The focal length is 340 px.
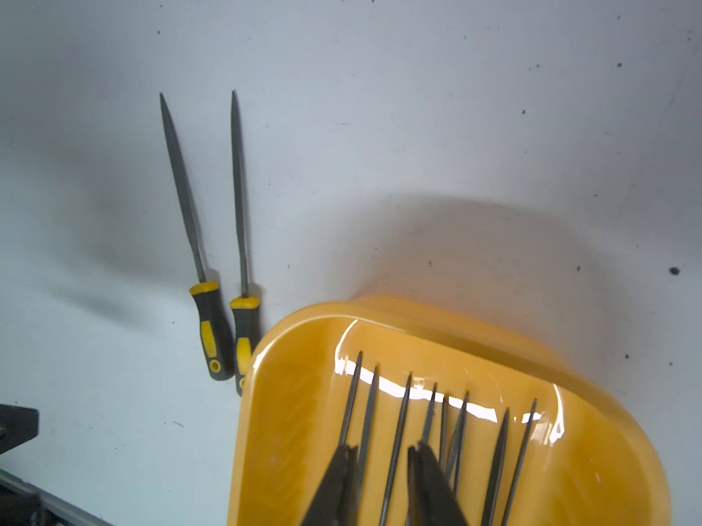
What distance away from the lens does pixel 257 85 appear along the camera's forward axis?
0.206 meters

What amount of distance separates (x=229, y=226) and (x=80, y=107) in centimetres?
13.8

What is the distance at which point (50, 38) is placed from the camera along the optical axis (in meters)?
0.255

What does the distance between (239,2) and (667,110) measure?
0.224m

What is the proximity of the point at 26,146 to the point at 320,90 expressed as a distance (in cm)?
24.1

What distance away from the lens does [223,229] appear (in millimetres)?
228

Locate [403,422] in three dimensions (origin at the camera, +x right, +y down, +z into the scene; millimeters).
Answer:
(32, 88, 200)

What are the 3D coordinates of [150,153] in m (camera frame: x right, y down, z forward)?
(-0.132, -0.068, 0.240)

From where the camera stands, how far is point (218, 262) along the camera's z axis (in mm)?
233

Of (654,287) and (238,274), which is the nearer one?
(654,287)

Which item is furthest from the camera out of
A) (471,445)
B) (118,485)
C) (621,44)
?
(118,485)

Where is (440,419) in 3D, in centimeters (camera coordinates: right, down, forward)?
(5.2, 8.4, 19.2)

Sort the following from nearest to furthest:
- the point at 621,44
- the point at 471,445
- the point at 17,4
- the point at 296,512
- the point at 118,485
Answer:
1. the point at 621,44
2. the point at 471,445
3. the point at 296,512
4. the point at 17,4
5. the point at 118,485

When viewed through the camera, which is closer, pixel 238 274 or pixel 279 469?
pixel 279 469

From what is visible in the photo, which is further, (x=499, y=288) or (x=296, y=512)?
(x=296, y=512)

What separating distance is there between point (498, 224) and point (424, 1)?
0.359 ft

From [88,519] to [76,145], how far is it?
0.302m

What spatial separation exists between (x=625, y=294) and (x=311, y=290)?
166 millimetres

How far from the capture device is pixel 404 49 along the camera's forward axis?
6.93 inches

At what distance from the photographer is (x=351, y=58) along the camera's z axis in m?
0.186

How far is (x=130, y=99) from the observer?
0.783ft

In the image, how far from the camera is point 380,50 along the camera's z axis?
0.180m

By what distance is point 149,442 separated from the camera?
28.1 centimetres
